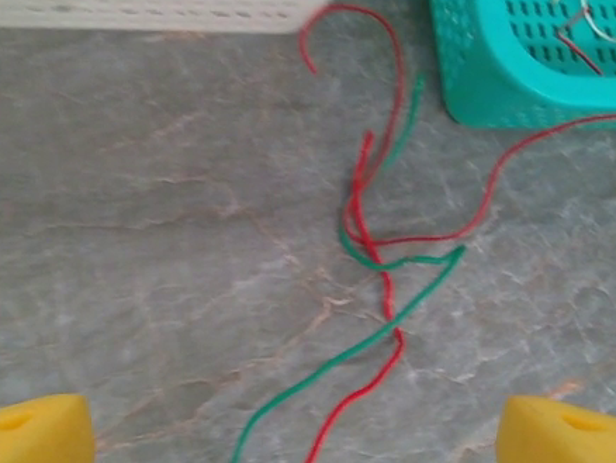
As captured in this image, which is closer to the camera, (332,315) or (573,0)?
(332,315)

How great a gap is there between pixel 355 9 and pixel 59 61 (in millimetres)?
163

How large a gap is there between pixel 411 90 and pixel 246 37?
0.10 metres

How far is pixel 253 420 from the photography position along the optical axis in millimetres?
253

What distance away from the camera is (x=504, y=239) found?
0.30 m

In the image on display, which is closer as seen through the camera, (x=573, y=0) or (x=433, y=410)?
(x=433, y=410)

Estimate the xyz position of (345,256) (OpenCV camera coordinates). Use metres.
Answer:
(0.018, 0.013, 0.279)

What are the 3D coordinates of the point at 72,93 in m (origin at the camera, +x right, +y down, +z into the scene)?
(-0.119, -0.069, 0.272)

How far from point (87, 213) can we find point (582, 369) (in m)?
0.26

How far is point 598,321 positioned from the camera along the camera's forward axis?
0.976ft

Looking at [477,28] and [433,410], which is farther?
[433,410]

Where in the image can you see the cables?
(394, 322)

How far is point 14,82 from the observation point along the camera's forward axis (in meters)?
0.27

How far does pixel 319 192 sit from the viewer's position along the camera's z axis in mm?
284

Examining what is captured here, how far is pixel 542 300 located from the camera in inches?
11.57

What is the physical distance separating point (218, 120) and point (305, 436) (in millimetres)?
160

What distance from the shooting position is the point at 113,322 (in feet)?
0.82

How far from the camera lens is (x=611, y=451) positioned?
7.3 centimetres
